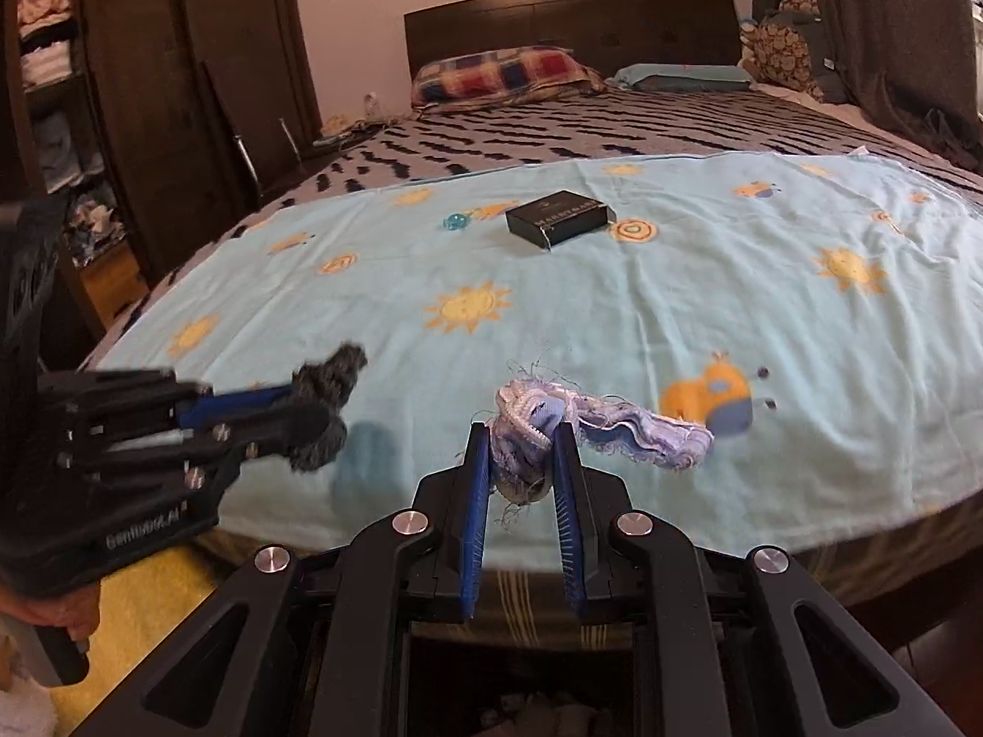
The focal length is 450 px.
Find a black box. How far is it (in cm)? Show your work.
Location: (559, 216)
Edge pixels: (515, 234), (601, 203)
Apparent size = sqrt((601 - 515)^2 + (234 - 203)^2) = 91 px
Actual size ≈ 8.4 cm
Depth = focal length * actual size / apparent size = 450 * 8.4 / 91 = 41.5 cm
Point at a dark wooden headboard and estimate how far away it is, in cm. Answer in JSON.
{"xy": [612, 28], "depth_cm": 157.8}
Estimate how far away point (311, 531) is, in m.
0.209
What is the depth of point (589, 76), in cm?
139.2
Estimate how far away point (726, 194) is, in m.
0.435
